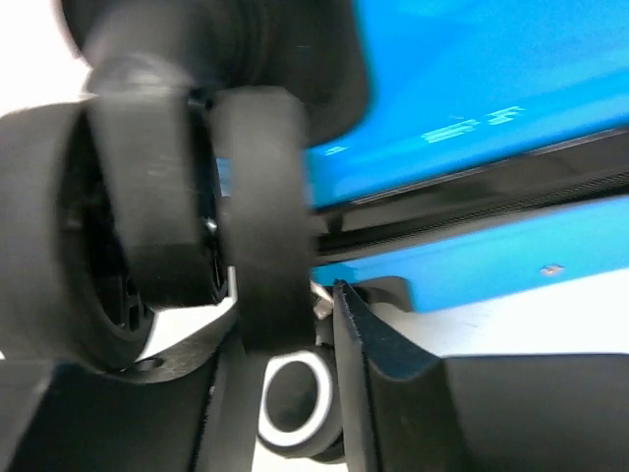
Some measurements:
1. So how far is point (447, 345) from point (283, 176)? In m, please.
~0.182 m
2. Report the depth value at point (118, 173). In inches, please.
~3.1 in
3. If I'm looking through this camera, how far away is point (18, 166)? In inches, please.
~2.8 in
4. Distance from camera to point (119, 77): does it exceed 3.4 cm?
Yes
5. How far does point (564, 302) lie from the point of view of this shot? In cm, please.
~21.9 cm
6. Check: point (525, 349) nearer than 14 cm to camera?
No
